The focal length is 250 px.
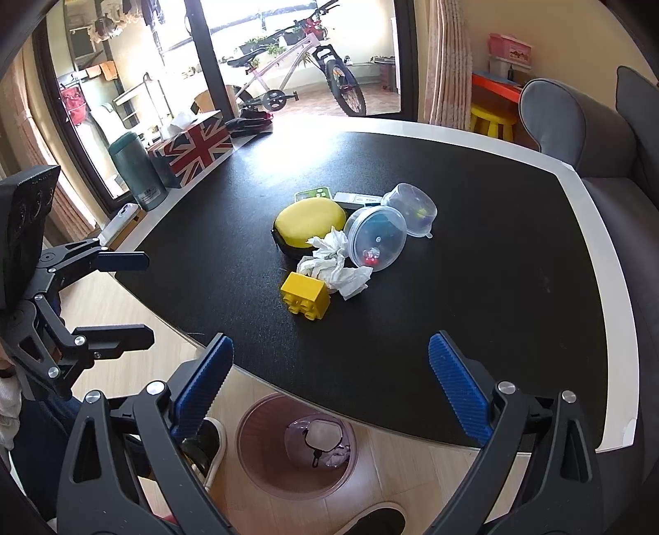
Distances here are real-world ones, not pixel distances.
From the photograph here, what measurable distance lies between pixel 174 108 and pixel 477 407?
3.342 metres

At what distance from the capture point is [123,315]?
819mm

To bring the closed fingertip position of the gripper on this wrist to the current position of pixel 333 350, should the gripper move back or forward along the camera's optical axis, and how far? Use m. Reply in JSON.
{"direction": "forward", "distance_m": 0.063}

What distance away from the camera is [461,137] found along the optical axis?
0.398 m

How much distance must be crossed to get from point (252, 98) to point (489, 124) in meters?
1.428

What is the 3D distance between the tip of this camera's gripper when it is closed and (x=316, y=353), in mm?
72

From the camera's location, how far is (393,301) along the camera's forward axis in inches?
8.33

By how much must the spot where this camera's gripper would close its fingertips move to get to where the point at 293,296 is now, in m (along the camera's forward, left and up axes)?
(0.067, 0.029, 0.014)

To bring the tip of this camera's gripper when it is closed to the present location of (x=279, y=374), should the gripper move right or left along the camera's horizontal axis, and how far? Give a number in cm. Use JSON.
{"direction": "left", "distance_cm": 4.0}

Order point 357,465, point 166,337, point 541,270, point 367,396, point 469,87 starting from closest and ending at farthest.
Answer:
point 367,396 < point 541,270 < point 357,465 < point 166,337 < point 469,87

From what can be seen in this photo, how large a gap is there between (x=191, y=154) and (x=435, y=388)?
529mm

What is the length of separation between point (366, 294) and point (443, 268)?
0.079 meters

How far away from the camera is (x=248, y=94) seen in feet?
4.258

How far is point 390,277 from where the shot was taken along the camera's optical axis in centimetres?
22.7

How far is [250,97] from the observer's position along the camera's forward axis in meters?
1.316

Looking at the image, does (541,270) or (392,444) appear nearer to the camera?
(541,270)

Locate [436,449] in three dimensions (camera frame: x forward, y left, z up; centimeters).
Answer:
(44.1, -25.2, -43.0)

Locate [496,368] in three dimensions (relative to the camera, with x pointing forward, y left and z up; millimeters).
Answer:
(157, -132, -80)

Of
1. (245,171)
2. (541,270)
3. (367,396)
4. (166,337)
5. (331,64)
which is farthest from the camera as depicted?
(331,64)

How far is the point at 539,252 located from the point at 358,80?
2819mm

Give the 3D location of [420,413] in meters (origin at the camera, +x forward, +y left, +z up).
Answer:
(0.150, -0.064, -0.104)

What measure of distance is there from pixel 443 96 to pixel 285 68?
3.284 feet

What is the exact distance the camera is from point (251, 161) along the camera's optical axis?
426mm

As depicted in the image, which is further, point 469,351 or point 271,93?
point 271,93

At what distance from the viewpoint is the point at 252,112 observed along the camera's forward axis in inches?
21.82

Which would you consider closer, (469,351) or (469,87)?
(469,351)

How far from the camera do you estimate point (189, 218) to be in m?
0.344
